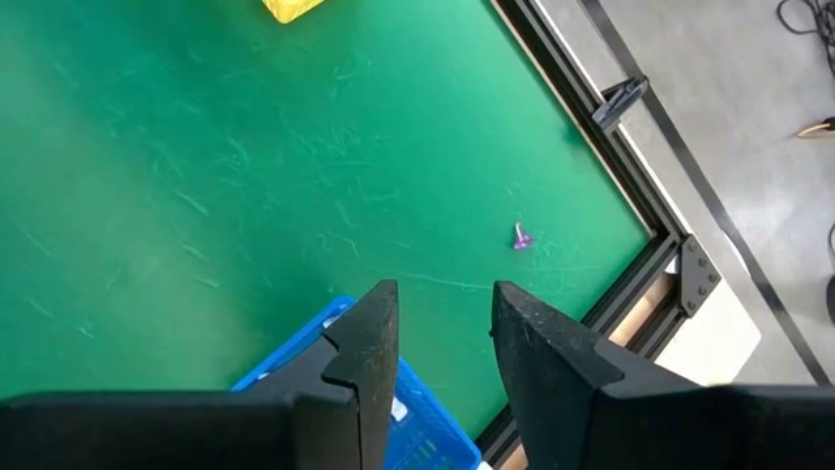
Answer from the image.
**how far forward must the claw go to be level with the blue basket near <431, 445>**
~149 mm

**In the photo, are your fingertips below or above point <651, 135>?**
below

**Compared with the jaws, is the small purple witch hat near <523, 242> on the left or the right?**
right

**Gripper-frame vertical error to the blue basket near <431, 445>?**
208 mm down

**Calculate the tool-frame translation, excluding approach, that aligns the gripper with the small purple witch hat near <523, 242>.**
82 mm to the right and 84 mm down

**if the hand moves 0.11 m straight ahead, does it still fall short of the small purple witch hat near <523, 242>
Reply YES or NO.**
YES

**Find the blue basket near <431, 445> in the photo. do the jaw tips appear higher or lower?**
higher

